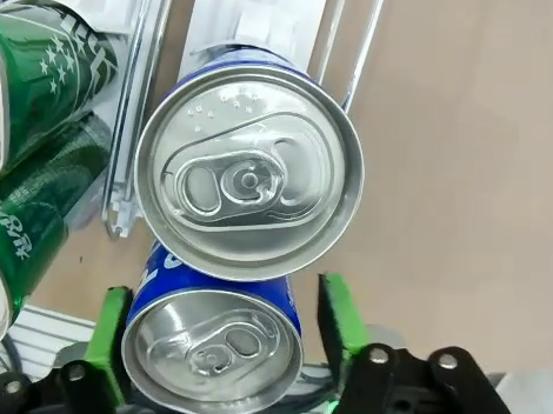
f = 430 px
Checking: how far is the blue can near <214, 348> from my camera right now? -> Approximately 111 mm
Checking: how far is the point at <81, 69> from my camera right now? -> Approximately 128 mm
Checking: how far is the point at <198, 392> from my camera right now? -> Approximately 119 mm
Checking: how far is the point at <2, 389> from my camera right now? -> Approximately 82 mm
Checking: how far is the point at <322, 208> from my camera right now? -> Approximately 98 mm
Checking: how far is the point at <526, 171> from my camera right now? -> Approximately 261 mm
